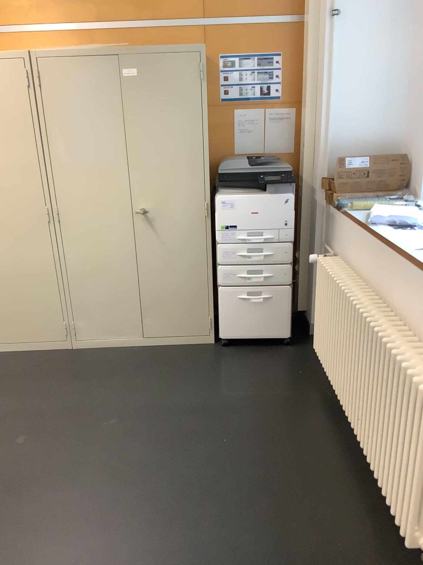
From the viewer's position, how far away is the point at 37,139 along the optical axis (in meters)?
2.83

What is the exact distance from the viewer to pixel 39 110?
279 centimetres

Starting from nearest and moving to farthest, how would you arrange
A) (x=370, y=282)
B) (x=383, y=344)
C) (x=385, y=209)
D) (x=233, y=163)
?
(x=383, y=344), (x=370, y=282), (x=385, y=209), (x=233, y=163)

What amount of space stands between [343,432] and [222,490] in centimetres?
71

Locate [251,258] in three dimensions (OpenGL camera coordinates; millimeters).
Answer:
(263, 117, -3035)

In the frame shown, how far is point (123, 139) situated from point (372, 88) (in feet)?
5.10

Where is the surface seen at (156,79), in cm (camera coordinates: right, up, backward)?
(-32, 115, -274)

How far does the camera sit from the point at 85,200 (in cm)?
297

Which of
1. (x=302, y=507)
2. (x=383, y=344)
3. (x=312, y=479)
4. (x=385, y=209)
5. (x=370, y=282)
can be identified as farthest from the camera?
(x=385, y=209)

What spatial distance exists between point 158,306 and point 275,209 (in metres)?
1.03

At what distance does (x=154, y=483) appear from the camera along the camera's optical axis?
204 cm

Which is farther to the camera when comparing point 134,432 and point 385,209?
point 385,209

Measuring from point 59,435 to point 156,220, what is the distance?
139cm

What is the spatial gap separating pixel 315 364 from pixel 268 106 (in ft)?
5.85

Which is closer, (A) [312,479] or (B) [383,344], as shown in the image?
(B) [383,344]

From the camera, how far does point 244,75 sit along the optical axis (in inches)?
126

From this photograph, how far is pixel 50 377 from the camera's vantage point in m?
2.93

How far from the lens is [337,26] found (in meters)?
2.78

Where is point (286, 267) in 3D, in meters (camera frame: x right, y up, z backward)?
(0.49, 0.06, -3.05)

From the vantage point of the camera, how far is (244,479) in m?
2.04

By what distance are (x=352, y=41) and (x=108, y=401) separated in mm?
2544

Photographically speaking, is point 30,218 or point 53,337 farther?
point 53,337

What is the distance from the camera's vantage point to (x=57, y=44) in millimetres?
3117
